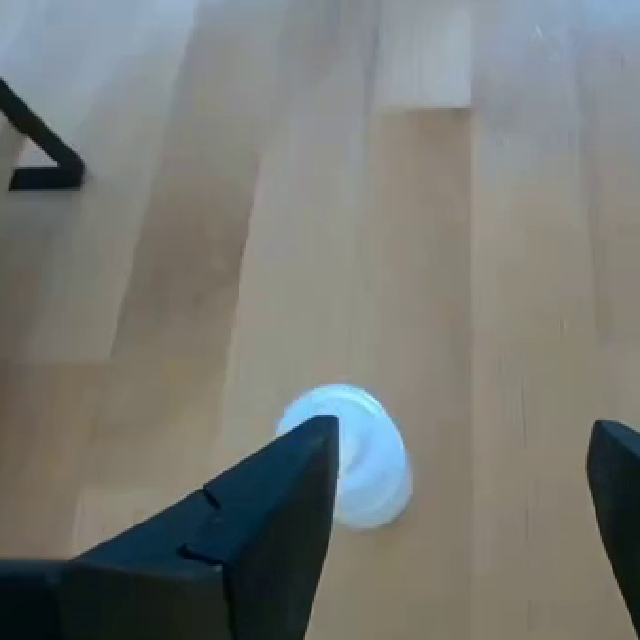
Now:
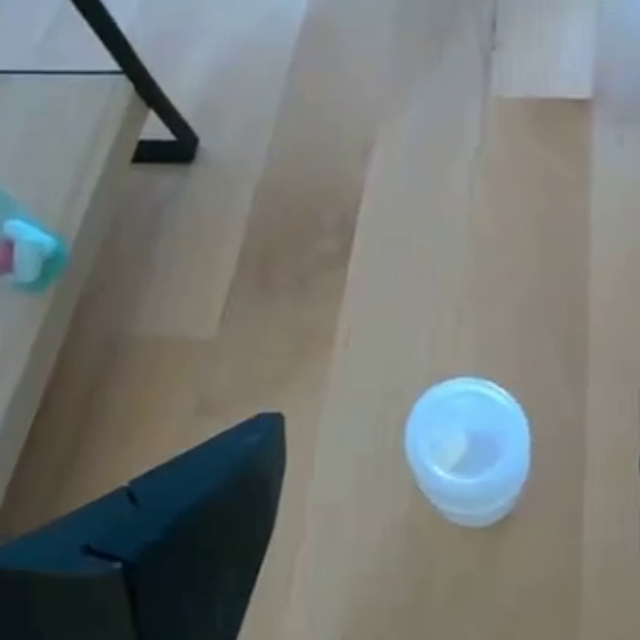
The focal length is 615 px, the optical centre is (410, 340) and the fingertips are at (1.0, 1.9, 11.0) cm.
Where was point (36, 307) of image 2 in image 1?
out of view
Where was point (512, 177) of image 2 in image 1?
[397, 186]
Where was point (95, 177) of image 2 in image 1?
out of view
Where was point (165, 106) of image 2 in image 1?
[42, 133]
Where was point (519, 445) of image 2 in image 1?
[394, 448]
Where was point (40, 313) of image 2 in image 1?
out of view
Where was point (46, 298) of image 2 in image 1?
out of view
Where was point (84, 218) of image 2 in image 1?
out of view
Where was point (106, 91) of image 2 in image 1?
out of view
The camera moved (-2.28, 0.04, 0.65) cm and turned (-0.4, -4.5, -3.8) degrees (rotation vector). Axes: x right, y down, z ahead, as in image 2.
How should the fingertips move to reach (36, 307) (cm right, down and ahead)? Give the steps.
Match in image 1: out of view, so can't triangulate
Depth by eye ≈ 20.0 cm
Right of the camera = (x - centre x) × depth / focal length = (36 - 410) × 20.0 / 615 = -12.2 cm
Down from the camera = (y - centre y) × depth / focal length = (307 - 340) × 20.0 / 615 = -1.1 cm
From the fingertips = (right, down, depth) - fingertips = (-12.2, -1.1, 20.0) - (1.0, 1.9, 11.0) = (-13.2, -3.0, 9.0) cm
Is that point where the fingertips would close? no
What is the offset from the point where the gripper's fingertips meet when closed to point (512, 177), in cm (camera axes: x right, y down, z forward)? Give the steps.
Match in image 1: (397, 186)
Lens distortion: small
With the camera's turn undone = (397, 186) rotated by (0.4, 4.5, 3.8) degrees = (456, 182)
Shift in x = 456 - 512 = -56 px
Pixels from centre = 456 - 410 = 46 px
Depth = (focal length × move right - pixels from centre × move ahead) / shift = (615 × (-2.28) - 46 × 0.65) / (-56) = (-1402.2 - 29.9) / (-56) = -1432.1 / (-56) = 25.6 cm
Right of the camera = (x - centre x) × depth / focal length = (512 - 410) × 25.6 / 615 = 4.2 cm
Down from the camera = (y - centre y) × depth / focal length = (177 - 340) × 25.6 / 615 = -6.8 cm
From the fingertips = (right, down, depth) - fingertips = (4.2, -6.8, 25.6) - (1.0, 1.9, 11.0) = (3.2, -8.7, 14.6) cm
Is that point where the fingertips would close? no
